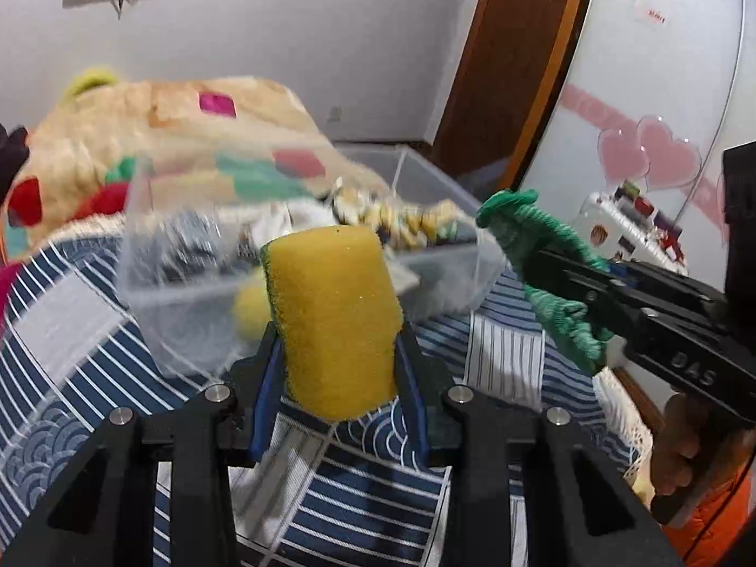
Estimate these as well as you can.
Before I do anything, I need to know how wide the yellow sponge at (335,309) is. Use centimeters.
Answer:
Somewhere near 4.1 cm.
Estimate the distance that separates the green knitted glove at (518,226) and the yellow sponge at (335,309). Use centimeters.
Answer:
Approximately 9.8 cm.
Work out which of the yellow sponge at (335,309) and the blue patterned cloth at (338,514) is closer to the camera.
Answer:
The closer one is the yellow sponge.
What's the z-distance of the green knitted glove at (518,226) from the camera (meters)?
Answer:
0.139 m, roughly.
